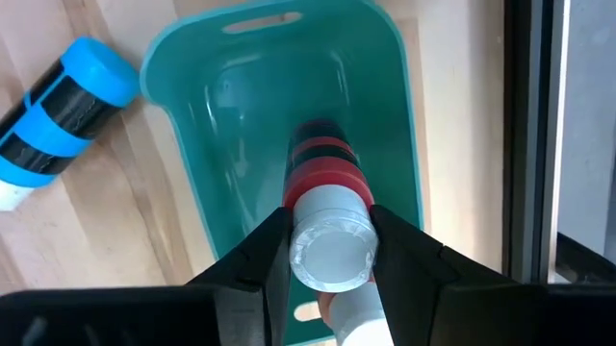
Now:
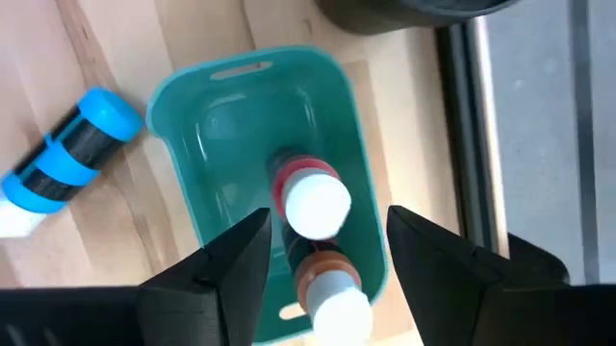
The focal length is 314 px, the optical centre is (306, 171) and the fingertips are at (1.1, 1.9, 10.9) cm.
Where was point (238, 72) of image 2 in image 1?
[258, 25]
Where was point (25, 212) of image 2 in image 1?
[8, 186]
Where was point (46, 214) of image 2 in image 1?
[34, 188]
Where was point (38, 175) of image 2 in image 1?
[17, 144]
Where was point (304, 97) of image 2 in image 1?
[337, 61]
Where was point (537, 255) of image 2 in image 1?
[590, 259]
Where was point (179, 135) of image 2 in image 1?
[184, 102]
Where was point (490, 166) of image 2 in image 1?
[553, 159]
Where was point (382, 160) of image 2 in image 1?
[424, 142]
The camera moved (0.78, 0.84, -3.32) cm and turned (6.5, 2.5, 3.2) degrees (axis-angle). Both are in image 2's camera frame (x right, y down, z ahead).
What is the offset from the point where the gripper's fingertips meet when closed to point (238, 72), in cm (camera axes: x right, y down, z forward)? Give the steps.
In image 1: (258, 25)
Lens distortion: small
With the camera's turn undone = (258, 25) rotated by (-6.5, -2.5, -3.2) degrees = (239, 68)
Shift in y = 68 − 72 = -4 px, too small to triangulate
Depth by eye ≈ 17.3 cm
Right of the camera = (x − centre x) × depth / focal length = (238 − 306) × 17.3 / 314 = -3.7 cm
Down from the camera = (y − centre y) × depth / focal length = (72 − 171) × 17.3 / 314 = -5.5 cm
Offset = (right, down, depth) − fingertips = (-3.7, -5.5, 17.3) − (1.1, 1.9, 10.9) = (-4.8, -7.4, 6.4) cm
Would closing now pinch that exact spot? no
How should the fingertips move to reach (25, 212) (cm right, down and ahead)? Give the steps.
In image 1: (8, 186)
Lens distortion: small
With the camera's turn undone = (8, 186) rotated by (-6.5, -2.5, -3.2) degrees = (-22, 242)
Shift in x = -22 − 25 = -47 px
Pixels from centre = -22 − 306 = -328 px
Depth = (focal length × move right − pixels from centre × move ahead) / shift = (314 × 0.78 − (-328) × (-3.32)) / (-47) = (244.92 − 1088.96) / (-47) = -844.04 / (-47) = 18.0 cm
Right of the camera ≈ -16.3 cm
Down from the camera ≈ 2.4 cm
Offset = (right, down, depth) − fingertips = (-16.3, 2.4, 18.0) − (1.1, 1.9, 10.9) = (-17.4, 0.5, 7.1) cm
Would closing now pinch that exact spot? no
